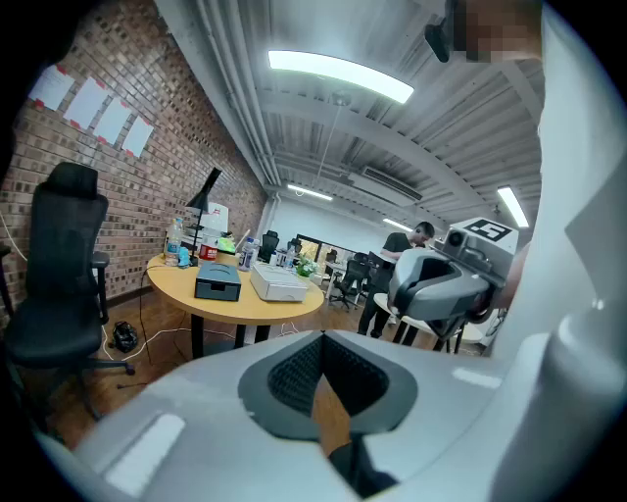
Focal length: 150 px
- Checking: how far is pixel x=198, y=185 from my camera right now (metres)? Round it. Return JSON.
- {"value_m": 1.5}
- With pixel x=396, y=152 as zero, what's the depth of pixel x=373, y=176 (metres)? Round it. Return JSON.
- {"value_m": 0.8}
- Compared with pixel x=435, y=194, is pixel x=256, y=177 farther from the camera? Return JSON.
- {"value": true}
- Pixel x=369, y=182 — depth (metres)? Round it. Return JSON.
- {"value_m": 2.6}
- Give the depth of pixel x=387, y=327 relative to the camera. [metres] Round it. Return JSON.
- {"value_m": 2.3}
